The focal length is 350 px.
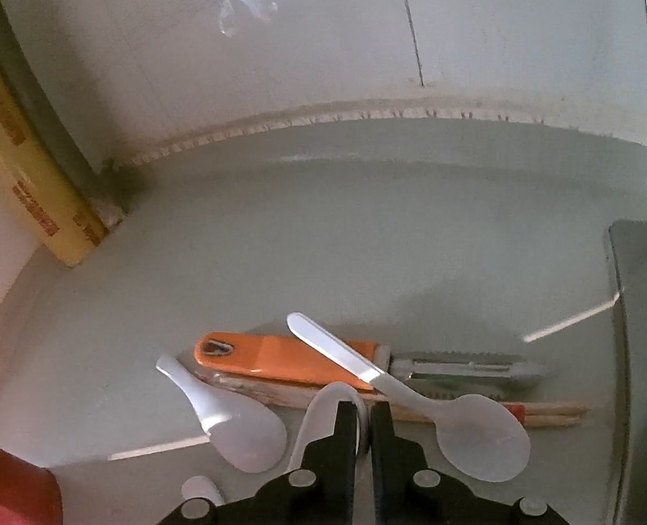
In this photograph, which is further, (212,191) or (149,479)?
(212,191)

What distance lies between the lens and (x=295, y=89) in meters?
0.29

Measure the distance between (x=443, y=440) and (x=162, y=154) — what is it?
1.465 feet

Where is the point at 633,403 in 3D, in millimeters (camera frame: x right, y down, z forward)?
(137, 57, 98)

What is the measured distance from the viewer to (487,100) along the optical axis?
220mm

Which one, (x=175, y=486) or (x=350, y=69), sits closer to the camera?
(x=175, y=486)

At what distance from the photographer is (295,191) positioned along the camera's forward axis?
0.30 metres

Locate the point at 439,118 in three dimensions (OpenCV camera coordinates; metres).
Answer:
(0.084, -0.112, 0.237)

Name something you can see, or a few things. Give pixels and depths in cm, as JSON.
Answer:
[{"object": "counter", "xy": [297, 262], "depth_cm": 23.6}, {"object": "white spoon", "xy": [322, 413], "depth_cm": 12.9}]

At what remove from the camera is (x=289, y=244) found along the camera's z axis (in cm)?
25.3

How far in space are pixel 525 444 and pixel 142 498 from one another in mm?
199

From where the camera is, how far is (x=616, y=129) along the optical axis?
0.561 feet

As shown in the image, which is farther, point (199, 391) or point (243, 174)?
point (243, 174)

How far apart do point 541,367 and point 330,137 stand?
0.24 m

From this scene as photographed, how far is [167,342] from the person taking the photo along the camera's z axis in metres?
0.22

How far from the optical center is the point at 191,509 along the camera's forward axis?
2.29 inches

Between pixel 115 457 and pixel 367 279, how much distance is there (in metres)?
0.20

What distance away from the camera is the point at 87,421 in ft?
0.64
